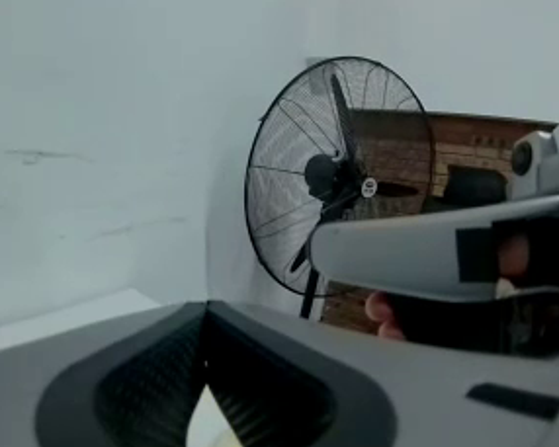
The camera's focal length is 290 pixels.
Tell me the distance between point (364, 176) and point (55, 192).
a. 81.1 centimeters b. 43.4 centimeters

a

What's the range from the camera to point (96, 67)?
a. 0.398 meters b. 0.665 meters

a

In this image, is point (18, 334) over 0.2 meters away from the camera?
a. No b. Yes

b

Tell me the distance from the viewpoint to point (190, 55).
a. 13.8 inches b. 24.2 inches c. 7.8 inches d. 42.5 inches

b

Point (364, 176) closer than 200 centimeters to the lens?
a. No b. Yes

b

